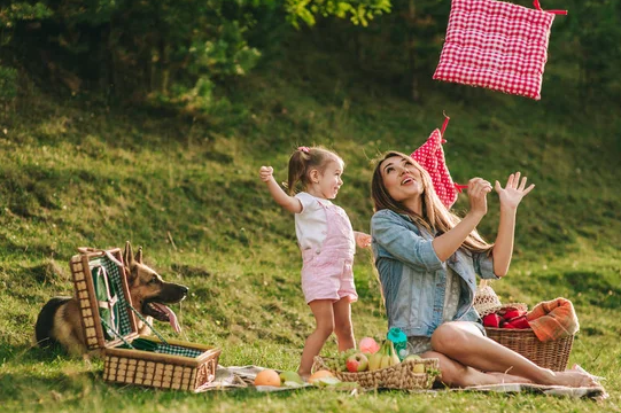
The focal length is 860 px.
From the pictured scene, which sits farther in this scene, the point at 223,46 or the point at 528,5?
the point at 528,5

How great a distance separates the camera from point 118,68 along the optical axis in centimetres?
1457

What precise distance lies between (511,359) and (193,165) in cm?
872

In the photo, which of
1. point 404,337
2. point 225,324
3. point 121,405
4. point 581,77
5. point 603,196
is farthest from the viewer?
point 581,77

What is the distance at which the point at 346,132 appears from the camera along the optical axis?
17071mm

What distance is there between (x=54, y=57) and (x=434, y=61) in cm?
891

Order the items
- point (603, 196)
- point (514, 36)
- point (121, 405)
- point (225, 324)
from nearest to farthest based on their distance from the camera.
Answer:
1. point (121, 405)
2. point (514, 36)
3. point (225, 324)
4. point (603, 196)

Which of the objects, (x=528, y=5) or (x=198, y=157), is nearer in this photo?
(x=198, y=157)

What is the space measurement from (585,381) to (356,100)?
1381 cm

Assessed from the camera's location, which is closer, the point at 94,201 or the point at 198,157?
the point at 94,201

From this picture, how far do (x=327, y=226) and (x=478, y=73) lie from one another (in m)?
2.06

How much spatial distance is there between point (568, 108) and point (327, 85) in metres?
6.82

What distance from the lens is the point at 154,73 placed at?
1463 centimetres

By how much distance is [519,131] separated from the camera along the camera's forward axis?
1976cm

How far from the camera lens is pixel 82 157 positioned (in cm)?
1265

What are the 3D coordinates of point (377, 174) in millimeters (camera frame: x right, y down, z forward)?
(494, -234, 6364)

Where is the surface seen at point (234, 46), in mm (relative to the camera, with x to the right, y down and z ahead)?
(-1303, -2754, 14812)

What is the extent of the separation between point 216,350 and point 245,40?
34.2 feet

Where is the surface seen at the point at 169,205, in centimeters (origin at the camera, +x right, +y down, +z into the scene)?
(-200, -1, 1216)

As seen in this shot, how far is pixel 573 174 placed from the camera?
18328mm

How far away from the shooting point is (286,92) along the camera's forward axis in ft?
59.9

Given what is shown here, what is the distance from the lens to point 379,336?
919cm

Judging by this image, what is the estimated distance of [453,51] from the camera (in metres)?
7.48
